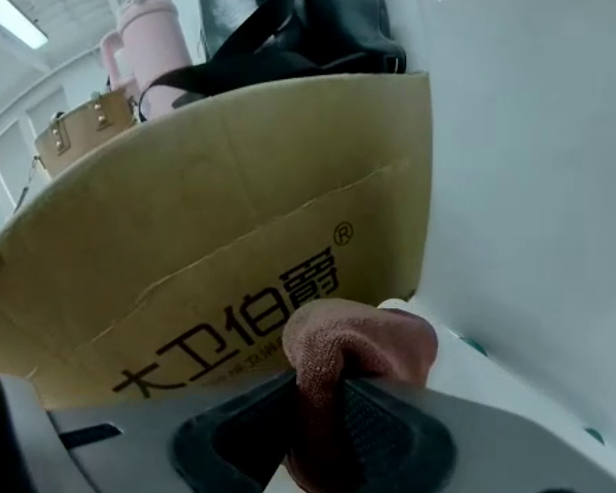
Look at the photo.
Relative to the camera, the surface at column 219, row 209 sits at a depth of 0.181 metres.
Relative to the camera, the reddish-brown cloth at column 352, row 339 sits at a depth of 0.097 metres.
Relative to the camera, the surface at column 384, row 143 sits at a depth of 0.253 metres.
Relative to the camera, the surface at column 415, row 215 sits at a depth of 0.355 metres.
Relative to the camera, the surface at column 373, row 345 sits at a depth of 0.100 metres.
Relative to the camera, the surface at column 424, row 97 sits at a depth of 0.257 metres.
